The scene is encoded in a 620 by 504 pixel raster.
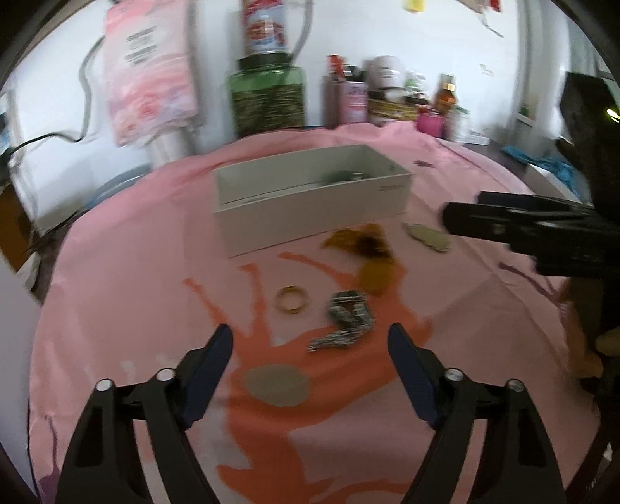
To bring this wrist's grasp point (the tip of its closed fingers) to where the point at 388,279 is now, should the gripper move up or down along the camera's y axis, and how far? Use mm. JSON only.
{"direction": "up", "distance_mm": 23}

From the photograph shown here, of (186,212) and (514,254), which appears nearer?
(514,254)

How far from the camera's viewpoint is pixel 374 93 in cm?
36.6

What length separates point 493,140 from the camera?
561 mm

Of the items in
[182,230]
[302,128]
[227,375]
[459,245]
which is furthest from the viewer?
[302,128]

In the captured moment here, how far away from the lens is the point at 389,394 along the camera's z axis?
118 millimetres

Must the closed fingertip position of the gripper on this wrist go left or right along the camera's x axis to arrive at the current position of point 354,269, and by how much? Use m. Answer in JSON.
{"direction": "right", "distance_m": 0.034}

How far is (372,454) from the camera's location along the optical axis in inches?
3.68

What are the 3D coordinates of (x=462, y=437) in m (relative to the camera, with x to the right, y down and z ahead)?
(0.041, 0.046, 0.041)

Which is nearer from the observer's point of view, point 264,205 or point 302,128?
point 264,205

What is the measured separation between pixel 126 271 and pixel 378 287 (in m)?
0.238

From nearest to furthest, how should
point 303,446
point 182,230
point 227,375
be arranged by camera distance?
1. point 303,446
2. point 227,375
3. point 182,230

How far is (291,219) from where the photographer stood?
194 millimetres

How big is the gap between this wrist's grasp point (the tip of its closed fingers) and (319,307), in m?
0.034

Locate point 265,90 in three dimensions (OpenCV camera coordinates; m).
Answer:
(-0.066, -0.251, 0.275)

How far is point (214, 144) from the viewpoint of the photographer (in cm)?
38.1

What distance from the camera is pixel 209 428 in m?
0.103

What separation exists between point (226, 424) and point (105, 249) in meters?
0.257

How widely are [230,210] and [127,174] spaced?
1.148 ft

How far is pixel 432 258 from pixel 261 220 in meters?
0.149

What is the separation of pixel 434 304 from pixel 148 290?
0.774ft

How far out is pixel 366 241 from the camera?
0.617 ft

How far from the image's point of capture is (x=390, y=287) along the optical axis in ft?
0.564

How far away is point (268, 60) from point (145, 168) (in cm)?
28.3

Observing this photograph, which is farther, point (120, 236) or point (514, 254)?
point (120, 236)

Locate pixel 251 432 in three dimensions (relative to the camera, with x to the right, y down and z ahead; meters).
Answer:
(-0.032, 0.092, 0.103)

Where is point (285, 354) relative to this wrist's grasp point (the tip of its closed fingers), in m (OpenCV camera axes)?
(-0.015, 0.021, 0.008)
